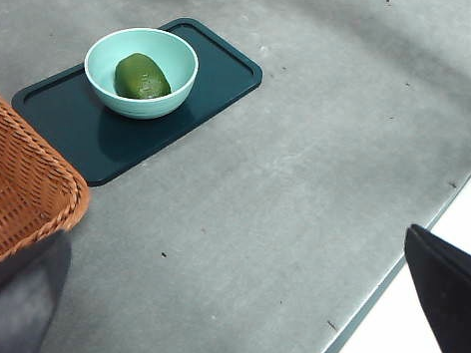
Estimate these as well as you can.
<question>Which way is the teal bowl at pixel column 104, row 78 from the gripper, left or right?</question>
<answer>Left</answer>
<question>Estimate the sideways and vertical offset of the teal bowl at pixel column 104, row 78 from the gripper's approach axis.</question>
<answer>Left: 16 centimeters, down: 5 centimeters</answer>
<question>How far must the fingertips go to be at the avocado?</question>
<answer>40 centimeters</answer>
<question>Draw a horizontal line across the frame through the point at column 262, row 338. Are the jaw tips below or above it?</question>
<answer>Above</answer>
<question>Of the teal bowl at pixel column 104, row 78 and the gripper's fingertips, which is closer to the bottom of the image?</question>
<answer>The gripper's fingertips</answer>
